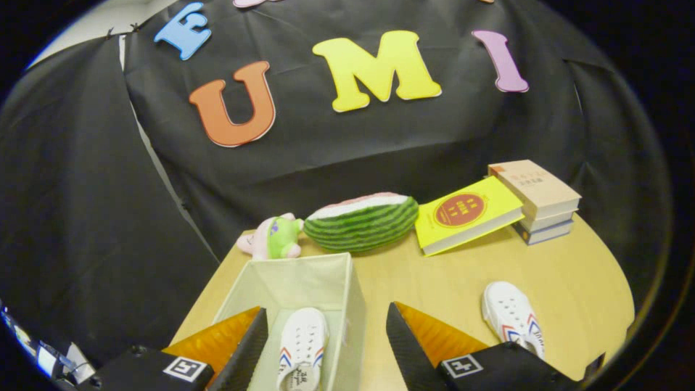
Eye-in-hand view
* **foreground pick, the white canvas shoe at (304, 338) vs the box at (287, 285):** the white canvas shoe
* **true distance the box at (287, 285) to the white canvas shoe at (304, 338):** 11.5 centimetres
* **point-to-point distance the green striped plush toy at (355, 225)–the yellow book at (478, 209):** 31.4 centimetres
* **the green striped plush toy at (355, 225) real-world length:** 28.3 centimetres
